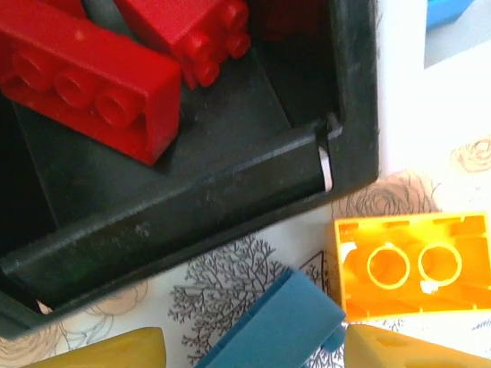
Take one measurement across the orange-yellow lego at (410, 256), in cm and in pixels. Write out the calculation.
Actual span ≈ 3.0 cm
Opposite edges: (407, 215), (415, 313)
Span in the image = √((415 - 407)² + (313 - 215)²) = 98 px
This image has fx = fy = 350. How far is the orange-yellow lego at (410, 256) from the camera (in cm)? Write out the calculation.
Depth = focal length · actual span / span in the image = 350 · 3.0 / 98 = 10.7 cm
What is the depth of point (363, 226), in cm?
11.4
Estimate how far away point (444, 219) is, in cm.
10.9
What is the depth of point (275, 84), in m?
0.131
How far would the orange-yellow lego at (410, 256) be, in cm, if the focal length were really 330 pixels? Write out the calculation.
Depth = focal length · actual span / span in the image = 330 · 3.0 / 98 = 10.1 cm
